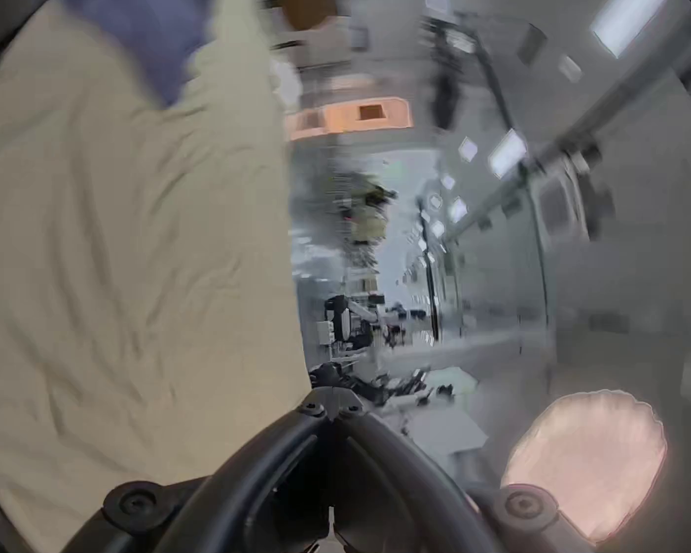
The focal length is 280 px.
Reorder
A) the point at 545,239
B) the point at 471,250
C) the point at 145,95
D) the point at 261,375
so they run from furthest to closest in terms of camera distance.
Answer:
the point at 471,250
the point at 545,239
the point at 261,375
the point at 145,95

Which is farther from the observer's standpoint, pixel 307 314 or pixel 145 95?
pixel 307 314

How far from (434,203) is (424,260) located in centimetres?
173.2

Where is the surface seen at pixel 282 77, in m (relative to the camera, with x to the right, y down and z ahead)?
(-0.274, -0.888, 1.026)

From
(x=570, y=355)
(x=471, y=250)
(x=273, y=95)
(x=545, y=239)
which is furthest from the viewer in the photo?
(x=471, y=250)

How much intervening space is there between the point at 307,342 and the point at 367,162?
579.4 centimetres

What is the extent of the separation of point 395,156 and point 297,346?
7.187 meters

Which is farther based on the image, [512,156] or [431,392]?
[512,156]

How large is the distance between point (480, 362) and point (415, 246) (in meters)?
3.740

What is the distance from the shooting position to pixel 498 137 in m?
6.825

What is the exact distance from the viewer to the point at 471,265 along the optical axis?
794.9cm

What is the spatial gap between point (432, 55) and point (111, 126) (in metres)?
9.068

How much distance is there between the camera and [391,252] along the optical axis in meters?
7.984

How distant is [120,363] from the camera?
266 millimetres

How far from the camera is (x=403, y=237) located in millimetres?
7956

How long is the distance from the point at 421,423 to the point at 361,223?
5.621 metres

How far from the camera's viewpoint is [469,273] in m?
7.950

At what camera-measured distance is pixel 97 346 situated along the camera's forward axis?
235 millimetres

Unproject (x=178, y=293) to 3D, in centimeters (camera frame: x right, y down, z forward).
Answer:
(-27.4, 2.9, 40.8)

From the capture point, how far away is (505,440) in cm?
633.3

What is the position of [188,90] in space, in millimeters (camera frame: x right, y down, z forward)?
(-302, -359, 405)

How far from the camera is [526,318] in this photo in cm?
666.0

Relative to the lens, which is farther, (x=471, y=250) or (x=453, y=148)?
(x=471, y=250)
